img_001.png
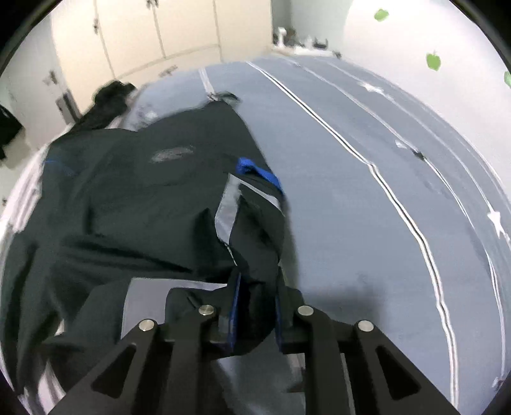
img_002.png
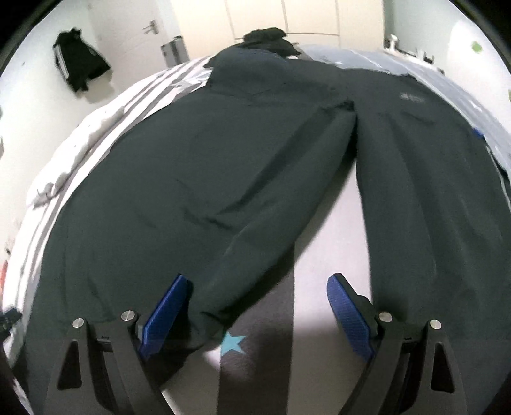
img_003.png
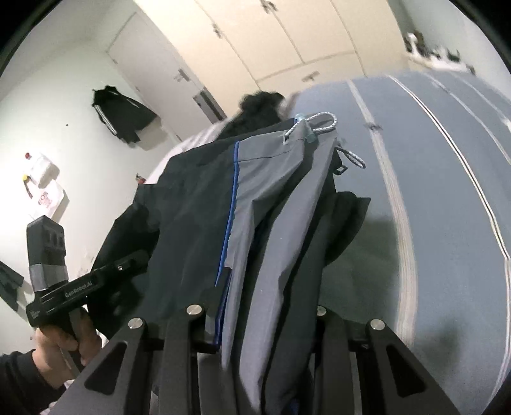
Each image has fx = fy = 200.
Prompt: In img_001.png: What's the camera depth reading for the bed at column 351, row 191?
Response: 0.223 meters

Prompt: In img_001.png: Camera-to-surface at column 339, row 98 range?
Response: 0.377 meters

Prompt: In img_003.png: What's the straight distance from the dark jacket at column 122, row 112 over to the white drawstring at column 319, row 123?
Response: 2.552 meters

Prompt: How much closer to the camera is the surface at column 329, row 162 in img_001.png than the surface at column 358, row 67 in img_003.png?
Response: 0.634 meters

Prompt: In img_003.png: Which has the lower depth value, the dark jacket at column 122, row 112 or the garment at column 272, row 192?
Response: the garment

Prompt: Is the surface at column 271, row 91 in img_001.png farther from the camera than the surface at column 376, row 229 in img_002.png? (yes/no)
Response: yes

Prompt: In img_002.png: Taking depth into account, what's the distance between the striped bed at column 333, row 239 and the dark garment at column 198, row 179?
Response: 0.126 meters

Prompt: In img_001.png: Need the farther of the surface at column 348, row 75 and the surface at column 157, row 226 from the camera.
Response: the surface at column 348, row 75

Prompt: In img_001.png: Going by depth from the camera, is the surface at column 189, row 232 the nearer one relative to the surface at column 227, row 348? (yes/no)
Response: no

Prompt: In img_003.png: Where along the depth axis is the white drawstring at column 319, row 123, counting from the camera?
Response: 0.133 meters

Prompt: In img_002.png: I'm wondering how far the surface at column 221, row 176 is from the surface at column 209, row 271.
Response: 0.085 meters

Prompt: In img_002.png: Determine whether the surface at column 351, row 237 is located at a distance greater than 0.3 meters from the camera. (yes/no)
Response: no

